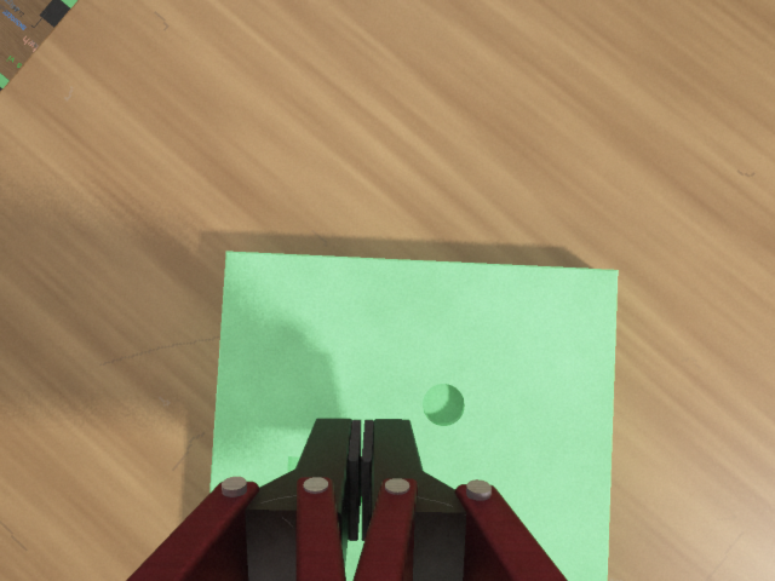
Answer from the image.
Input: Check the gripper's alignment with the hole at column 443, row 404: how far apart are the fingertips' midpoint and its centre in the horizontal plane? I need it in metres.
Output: ~0.02 meters
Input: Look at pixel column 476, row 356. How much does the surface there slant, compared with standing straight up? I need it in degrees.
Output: ~90°
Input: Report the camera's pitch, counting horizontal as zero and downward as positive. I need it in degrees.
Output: ~85°
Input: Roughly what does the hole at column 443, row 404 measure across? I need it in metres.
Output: ~0.01 meters
